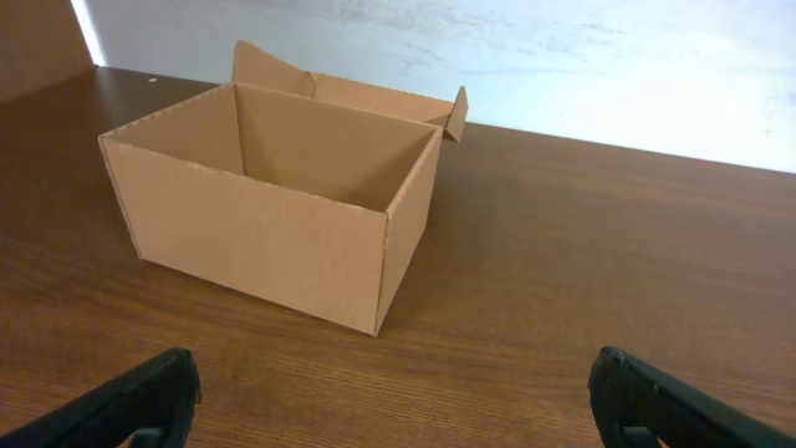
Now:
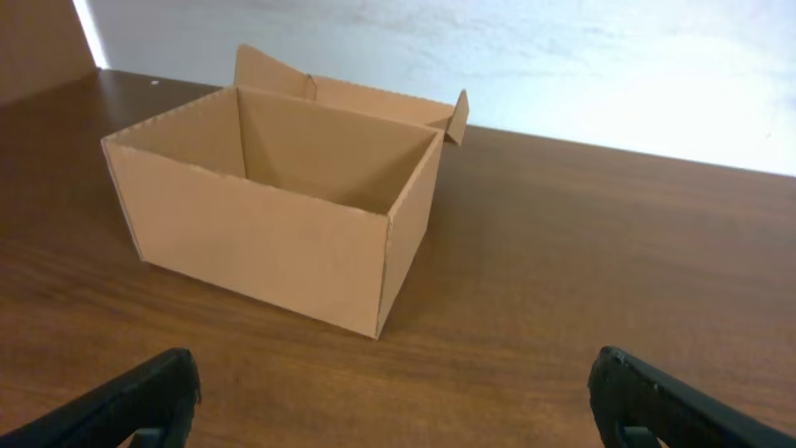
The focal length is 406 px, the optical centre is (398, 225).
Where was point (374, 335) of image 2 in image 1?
[373, 332]
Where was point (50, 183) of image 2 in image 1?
[48, 181]
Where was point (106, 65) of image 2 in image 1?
[103, 62]
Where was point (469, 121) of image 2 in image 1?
[468, 118]
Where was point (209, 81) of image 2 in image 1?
[207, 78]
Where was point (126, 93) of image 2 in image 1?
[124, 91]
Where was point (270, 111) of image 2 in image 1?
[268, 108]
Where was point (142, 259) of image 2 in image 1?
[140, 257]
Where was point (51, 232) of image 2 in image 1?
[49, 229]
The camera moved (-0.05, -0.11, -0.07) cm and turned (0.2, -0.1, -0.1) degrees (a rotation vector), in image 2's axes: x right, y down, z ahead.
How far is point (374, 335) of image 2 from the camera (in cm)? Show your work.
In image 1: (373, 332)
Lens distortion: small
Corrected for the turn = (373, 332) rotated by (-0.2, 0.1, 0.1) degrees = (374, 333)
Disparity in y = 333 - 335 = -2 px, too small to triangulate
Estimated depth ≈ 27.1 cm
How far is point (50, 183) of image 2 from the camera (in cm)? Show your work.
In image 1: (48, 181)
Lens distortion: small
Corrected for the turn = (48, 181) rotated by (-0.2, 0.1, 0.1) degrees = (49, 182)
Disparity in x = 49 - 50 = -1 px, too small to triangulate
Estimated depth ≈ 38.2 cm
